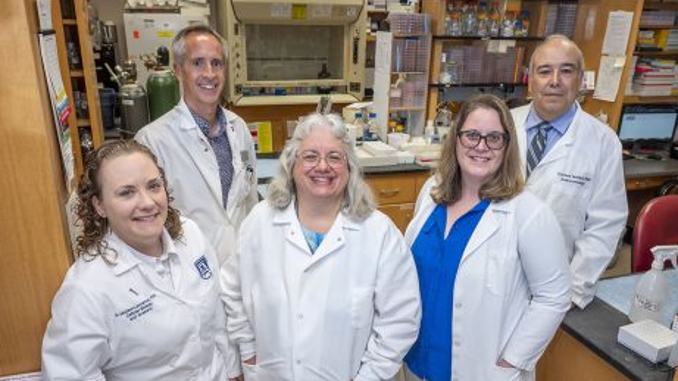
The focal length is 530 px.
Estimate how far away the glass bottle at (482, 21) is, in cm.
364.6
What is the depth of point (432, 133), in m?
3.790
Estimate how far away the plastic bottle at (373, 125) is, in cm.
389.1
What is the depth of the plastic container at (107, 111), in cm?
372.6
